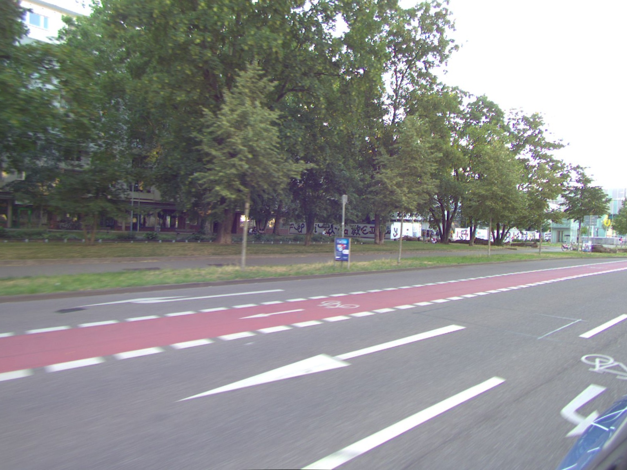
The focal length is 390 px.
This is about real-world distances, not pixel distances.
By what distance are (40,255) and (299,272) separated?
9.26 meters

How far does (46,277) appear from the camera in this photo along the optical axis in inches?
416

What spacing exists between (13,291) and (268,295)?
5515mm

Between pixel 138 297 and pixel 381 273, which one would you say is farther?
pixel 381 273

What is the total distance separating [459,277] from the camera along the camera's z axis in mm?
14417

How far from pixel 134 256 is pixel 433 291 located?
11090 mm

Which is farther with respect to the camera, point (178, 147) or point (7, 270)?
point (178, 147)

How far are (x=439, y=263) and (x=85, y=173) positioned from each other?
1642 cm

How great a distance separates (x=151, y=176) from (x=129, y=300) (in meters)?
11.6

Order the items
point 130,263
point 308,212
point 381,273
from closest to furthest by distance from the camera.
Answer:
point 130,263 → point 381,273 → point 308,212

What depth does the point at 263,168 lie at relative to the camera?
1402 cm

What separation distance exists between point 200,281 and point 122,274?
260 centimetres

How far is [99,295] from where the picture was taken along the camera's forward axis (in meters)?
8.60

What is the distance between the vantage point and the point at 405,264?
690 inches

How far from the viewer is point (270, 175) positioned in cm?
1383

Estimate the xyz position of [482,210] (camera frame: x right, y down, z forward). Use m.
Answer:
(11.60, -1.66, 27.55)

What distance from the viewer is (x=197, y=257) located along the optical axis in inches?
656

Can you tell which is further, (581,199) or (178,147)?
(581,199)

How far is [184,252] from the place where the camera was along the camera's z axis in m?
16.8

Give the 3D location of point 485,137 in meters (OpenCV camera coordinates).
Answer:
(15.45, -8.50, 35.97)

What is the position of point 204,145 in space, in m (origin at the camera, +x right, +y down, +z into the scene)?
(-3.53, -2.80, 12.35)

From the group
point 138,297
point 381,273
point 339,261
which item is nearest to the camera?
point 138,297

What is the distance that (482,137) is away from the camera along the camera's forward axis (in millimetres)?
36369
